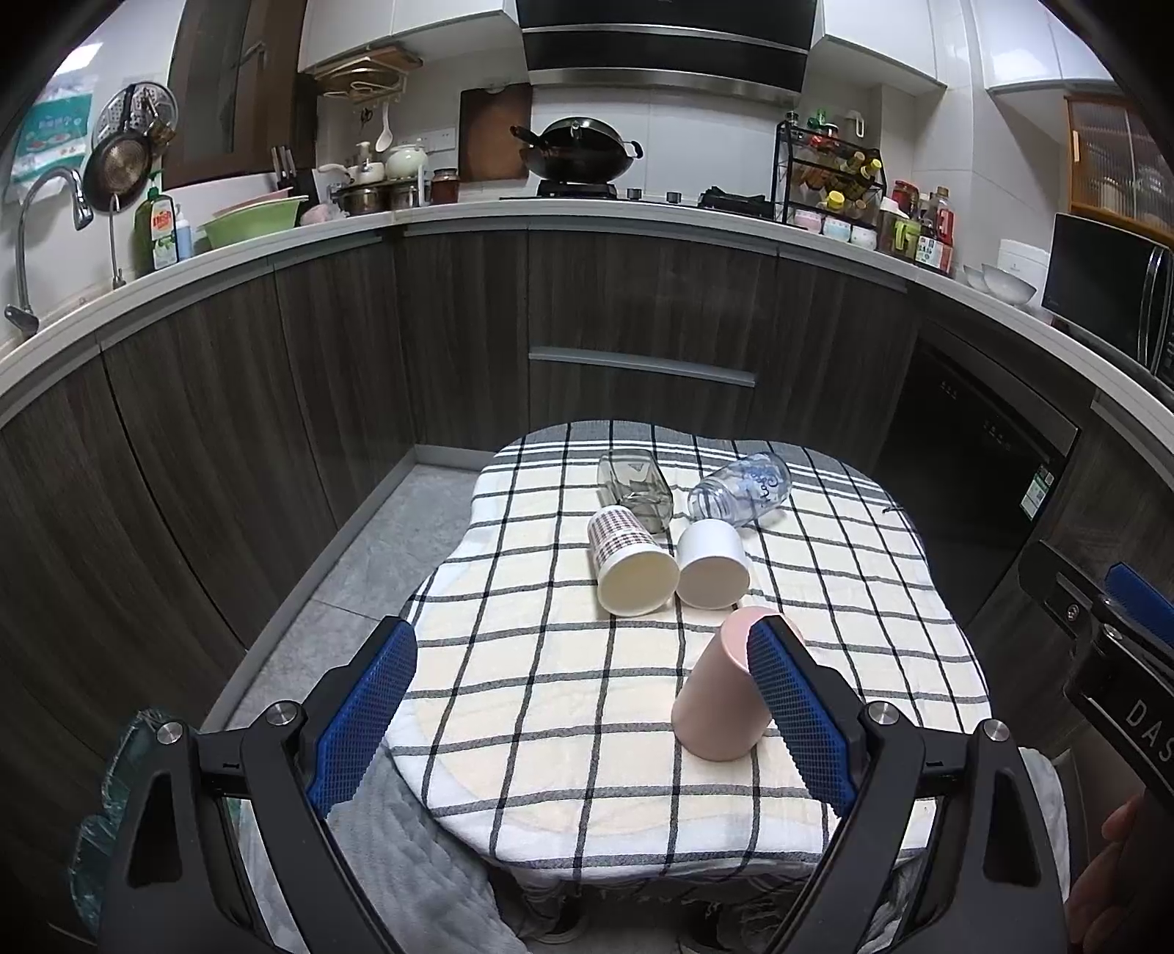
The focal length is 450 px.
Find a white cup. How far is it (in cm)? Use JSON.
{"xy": [637, 574], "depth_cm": 37.5}
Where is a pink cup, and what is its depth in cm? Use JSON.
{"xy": [719, 710], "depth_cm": 25.6}
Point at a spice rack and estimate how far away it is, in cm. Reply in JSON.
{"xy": [808, 160], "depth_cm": 96.5}
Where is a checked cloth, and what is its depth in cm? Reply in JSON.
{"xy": [532, 733], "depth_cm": 29.9}
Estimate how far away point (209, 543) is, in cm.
60.7
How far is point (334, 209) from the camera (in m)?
1.124
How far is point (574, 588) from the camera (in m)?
0.421
